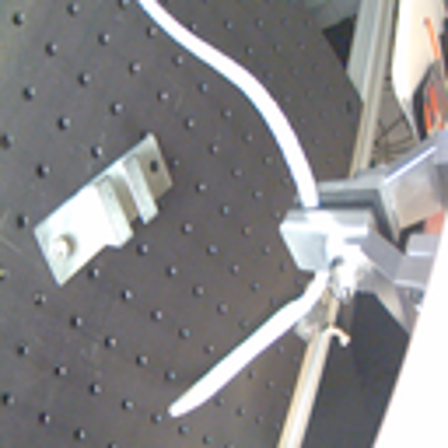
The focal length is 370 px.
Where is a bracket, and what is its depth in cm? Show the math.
Position in the image: (103, 215)
Opposite edges: (46, 261), (163, 167)
Size in the image = √((163 − 46)² + (261 − 167)²) = 150 px
Actual size ≈ 8.8 cm
Distance = focal length × actual size / size in the image = 370 × 8.8 / 150 = 21.7 cm
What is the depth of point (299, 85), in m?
0.332
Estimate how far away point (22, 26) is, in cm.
18.7
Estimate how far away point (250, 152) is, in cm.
29.4
